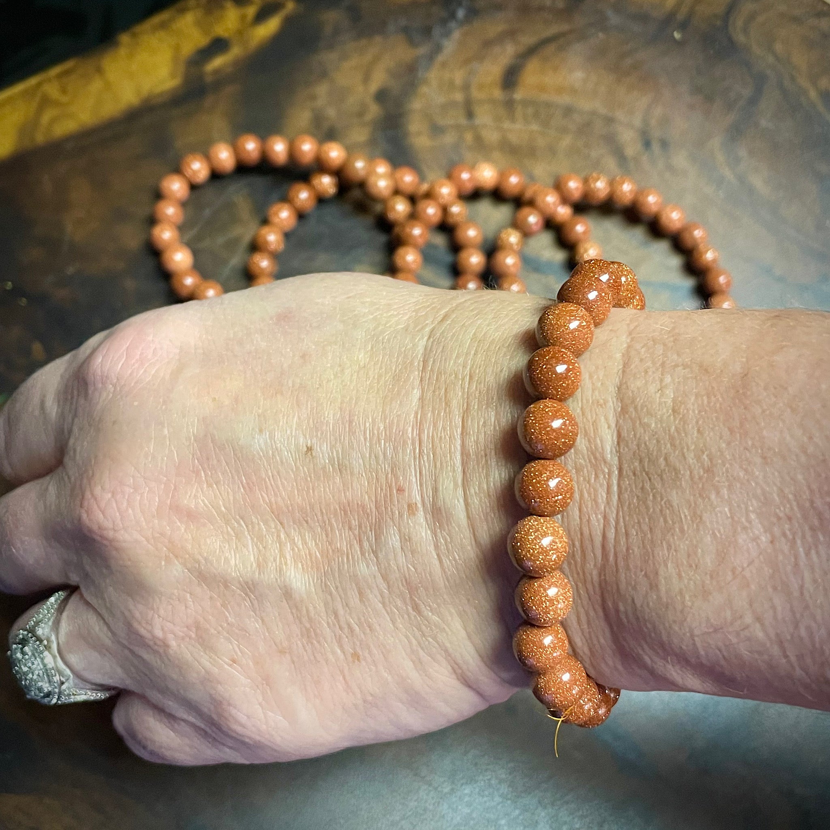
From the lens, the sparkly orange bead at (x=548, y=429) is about 167 millimeters away.
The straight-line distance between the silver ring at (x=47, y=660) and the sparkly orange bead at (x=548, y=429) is 99 millimeters.
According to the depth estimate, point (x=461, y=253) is 240 millimeters from the camera.
